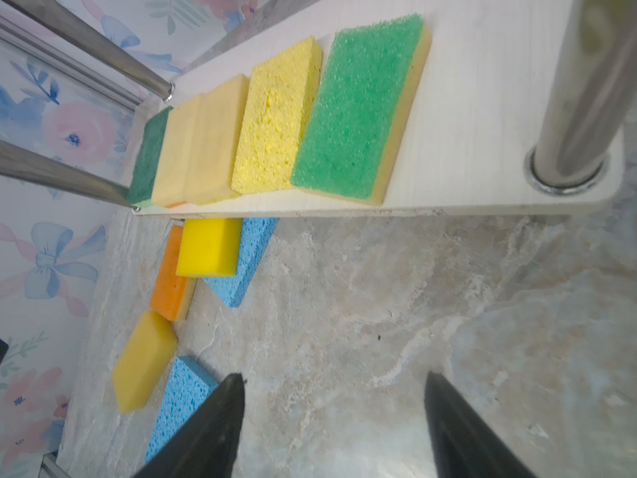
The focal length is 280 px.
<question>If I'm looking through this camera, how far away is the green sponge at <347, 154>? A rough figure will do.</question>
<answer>The camera is 7 inches from the green sponge at <347, 154>.</answer>
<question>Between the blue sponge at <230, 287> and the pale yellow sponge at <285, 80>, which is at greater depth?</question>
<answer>The blue sponge is more distant.</answer>
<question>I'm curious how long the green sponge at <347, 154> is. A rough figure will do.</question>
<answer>Estimated 4 inches.</answer>
